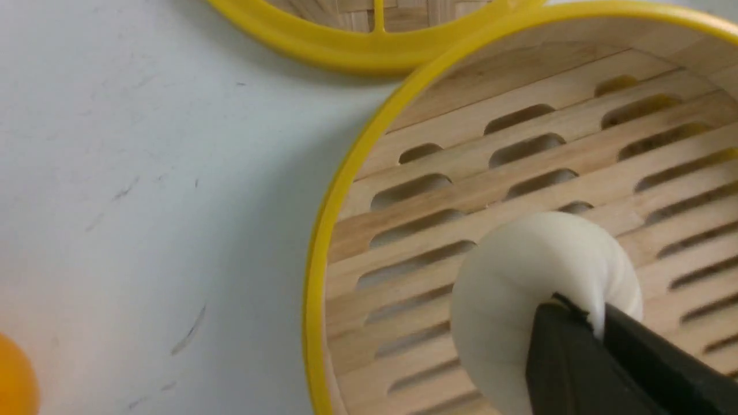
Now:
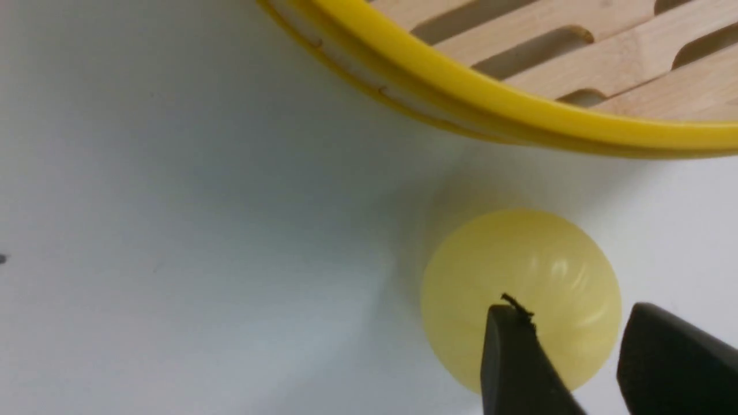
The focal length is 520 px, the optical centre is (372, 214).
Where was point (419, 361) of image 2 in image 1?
out of view
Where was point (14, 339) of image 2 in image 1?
out of view
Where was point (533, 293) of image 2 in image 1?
out of view
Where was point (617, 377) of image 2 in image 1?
on the gripper
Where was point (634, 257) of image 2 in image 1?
out of view
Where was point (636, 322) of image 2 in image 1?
on the gripper
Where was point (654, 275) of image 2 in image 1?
out of view
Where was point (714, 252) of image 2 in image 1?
out of view
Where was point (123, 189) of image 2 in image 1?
out of view
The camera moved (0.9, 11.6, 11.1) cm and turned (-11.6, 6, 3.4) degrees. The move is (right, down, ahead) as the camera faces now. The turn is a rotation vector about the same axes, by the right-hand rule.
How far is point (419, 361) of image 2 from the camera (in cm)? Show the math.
Same point in image 1: out of view, so can't triangulate
Depth by eye: about 17.0 cm
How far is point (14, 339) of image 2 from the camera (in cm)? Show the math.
Same point in image 1: out of view, so can't triangulate
Depth by eye: about 15.4 cm
